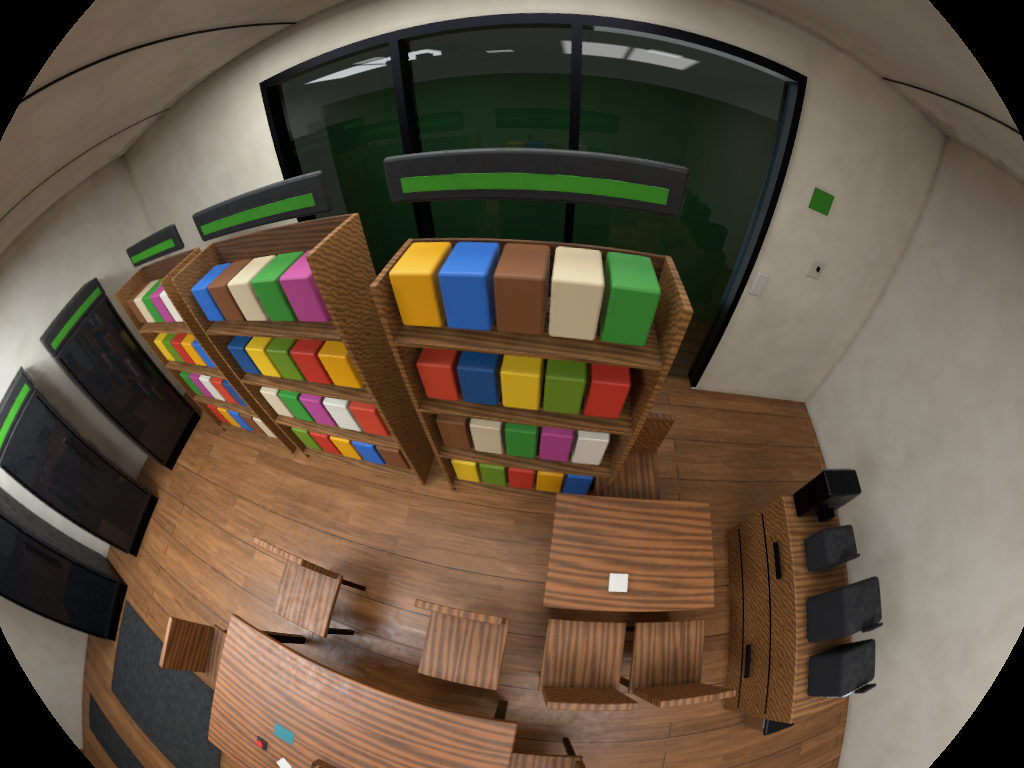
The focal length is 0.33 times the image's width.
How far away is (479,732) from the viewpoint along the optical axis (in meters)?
0.958

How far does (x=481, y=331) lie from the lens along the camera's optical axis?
4.448 feet

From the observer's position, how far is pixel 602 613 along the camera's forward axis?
1904 mm

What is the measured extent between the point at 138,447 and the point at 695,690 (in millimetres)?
5516

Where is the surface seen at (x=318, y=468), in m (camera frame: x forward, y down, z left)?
(2.656, 0.756, 1.730)

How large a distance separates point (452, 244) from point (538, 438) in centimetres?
129.8

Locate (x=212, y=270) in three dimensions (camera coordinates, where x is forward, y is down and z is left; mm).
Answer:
(1417, -684, 1805)

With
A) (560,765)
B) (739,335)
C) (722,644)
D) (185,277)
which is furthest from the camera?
(739,335)

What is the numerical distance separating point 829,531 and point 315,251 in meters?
2.825

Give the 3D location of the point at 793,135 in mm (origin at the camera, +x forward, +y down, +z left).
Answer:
(1191, -1545, -1750)

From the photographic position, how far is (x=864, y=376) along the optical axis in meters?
1.974

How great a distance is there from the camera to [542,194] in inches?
41.84

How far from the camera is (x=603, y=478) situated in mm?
2099

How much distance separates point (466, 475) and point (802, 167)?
322.7 centimetres

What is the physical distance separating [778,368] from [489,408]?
2.947 meters

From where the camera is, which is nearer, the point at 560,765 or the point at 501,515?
the point at 560,765

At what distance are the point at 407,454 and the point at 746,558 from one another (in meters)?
2.504

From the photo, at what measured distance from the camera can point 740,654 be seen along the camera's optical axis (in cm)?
141.7

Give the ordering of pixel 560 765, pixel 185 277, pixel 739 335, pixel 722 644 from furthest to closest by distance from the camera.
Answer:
1. pixel 739 335
2. pixel 722 644
3. pixel 185 277
4. pixel 560 765

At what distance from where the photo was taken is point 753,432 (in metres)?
2.751

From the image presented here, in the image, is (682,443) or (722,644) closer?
(722,644)

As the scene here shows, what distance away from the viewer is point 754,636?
4.494 feet

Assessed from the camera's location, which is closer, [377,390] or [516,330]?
[516,330]
